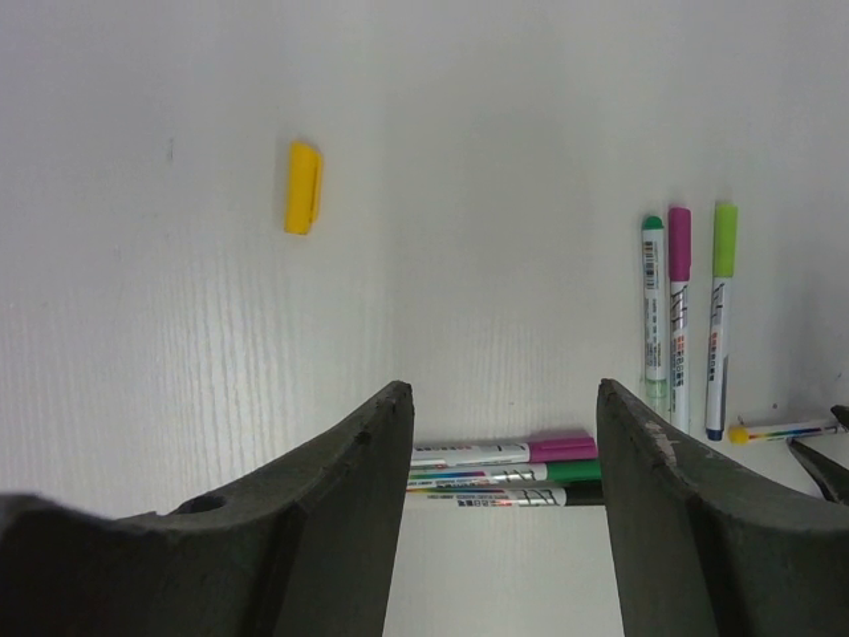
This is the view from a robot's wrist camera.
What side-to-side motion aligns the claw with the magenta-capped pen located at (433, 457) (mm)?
Left by 38 millimeters
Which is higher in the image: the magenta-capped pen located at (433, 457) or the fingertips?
The fingertips
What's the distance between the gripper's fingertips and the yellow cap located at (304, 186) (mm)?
Approximately 171 millimeters
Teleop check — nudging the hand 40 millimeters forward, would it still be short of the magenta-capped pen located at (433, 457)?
Yes
